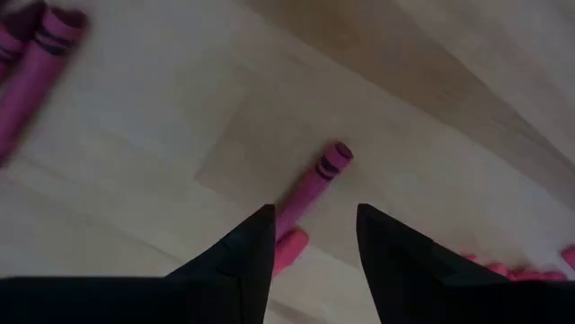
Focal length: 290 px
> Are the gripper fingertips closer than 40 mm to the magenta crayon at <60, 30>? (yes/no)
no
